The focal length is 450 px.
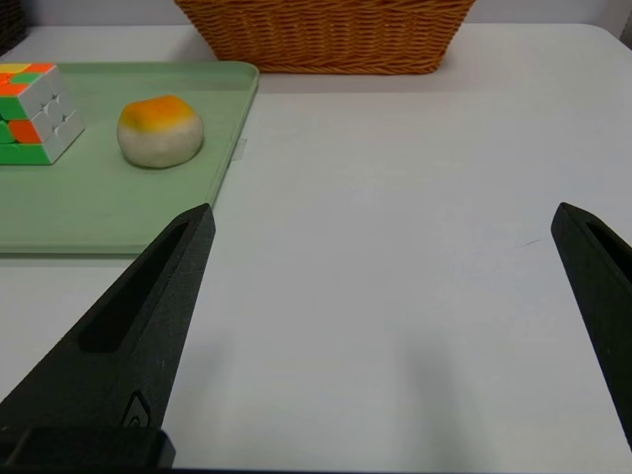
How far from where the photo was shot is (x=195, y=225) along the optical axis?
4.22 inches

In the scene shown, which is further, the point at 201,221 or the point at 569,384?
the point at 569,384

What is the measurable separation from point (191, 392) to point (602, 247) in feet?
0.583

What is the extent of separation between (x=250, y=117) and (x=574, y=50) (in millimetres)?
380

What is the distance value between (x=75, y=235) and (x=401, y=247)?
20.3cm

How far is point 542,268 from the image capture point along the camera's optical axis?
0.814ft

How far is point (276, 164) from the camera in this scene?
1.111ft

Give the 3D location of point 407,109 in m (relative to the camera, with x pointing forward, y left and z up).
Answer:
(0.396, -0.083, 0.115)

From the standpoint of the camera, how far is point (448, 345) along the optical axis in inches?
8.47

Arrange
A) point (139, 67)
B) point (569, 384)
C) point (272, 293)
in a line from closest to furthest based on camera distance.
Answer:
1. point (569, 384)
2. point (272, 293)
3. point (139, 67)

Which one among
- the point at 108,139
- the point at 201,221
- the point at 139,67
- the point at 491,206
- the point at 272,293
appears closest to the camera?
the point at 201,221

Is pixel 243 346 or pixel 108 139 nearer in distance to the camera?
pixel 243 346

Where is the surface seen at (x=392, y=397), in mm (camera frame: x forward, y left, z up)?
(197, -34, -72)

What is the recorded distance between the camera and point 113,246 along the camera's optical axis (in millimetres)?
267

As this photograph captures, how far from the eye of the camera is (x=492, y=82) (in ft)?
1.413

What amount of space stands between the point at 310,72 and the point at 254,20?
76mm

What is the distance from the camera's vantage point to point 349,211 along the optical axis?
294 mm

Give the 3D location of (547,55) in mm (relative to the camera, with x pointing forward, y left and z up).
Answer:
(475, -258, 202)

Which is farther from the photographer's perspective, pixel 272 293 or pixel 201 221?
pixel 272 293

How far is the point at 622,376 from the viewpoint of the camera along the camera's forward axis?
0.082 meters

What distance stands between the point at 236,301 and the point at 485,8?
1.697 feet

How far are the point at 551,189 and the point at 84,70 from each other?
1.502 ft

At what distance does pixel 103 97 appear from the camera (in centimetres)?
42.9
